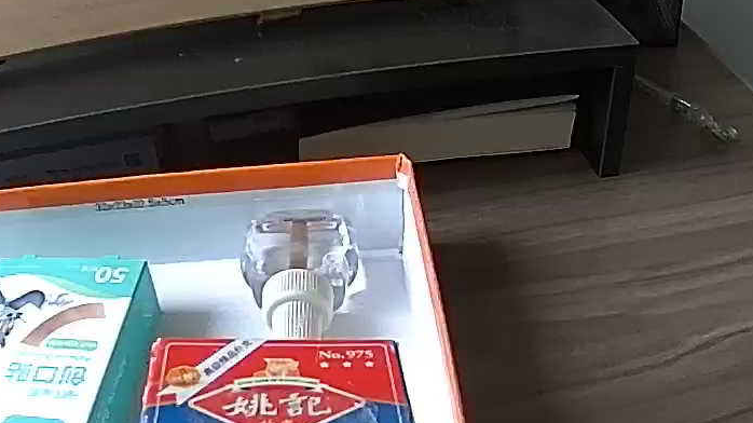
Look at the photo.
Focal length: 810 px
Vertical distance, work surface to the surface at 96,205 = 39 mm
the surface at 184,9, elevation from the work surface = 93 mm
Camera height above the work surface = 246 mm
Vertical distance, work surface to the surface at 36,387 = 35 mm
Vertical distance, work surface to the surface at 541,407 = 0 mm
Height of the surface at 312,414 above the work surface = 121 mm
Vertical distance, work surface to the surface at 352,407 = 119 mm
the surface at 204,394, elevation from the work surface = 121 mm
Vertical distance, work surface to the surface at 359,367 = 116 mm
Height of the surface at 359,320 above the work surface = 0 mm
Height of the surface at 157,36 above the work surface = 79 mm
